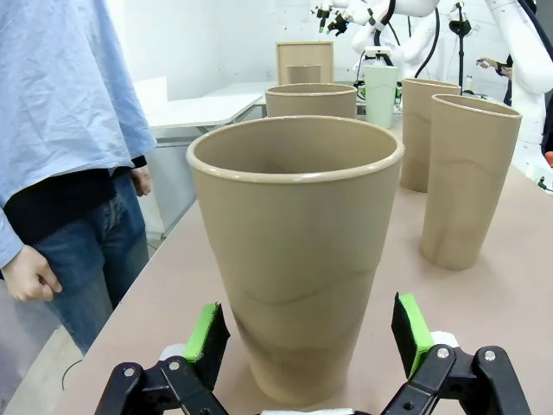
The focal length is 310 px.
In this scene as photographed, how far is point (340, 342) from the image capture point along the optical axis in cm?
14.5

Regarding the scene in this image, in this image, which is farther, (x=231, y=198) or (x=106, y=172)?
(x=106, y=172)

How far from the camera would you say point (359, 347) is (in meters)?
0.216

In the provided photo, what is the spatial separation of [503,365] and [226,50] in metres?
3.713

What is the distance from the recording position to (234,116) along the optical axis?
1.084m

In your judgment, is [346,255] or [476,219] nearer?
[346,255]

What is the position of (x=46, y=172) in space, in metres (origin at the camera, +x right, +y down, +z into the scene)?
(-0.346, -0.060, 0.378)

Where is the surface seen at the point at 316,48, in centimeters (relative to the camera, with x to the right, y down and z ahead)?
(28.5, -117.2, 202.6)

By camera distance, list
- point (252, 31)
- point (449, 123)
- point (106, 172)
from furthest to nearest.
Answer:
point (252, 31)
point (106, 172)
point (449, 123)

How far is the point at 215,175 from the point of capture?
0.325 feet

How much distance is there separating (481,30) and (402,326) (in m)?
3.941

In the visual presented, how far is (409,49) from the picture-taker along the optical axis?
58.51 inches

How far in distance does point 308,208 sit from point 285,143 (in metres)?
0.080

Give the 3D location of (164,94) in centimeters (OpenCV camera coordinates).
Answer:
(-55.0, -57.8, 139.7)

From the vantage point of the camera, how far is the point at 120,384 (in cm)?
7.8

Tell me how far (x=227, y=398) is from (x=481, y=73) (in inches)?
155.09

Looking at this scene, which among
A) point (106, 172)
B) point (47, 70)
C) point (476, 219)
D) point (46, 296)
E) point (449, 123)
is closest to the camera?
point (449, 123)

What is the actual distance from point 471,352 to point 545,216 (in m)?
0.312

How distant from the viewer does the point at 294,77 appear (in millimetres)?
736

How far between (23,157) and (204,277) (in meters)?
0.343

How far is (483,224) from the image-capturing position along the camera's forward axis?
25.2 centimetres

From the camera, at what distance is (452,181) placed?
24.4 centimetres

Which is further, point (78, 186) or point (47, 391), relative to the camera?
point (47, 391)
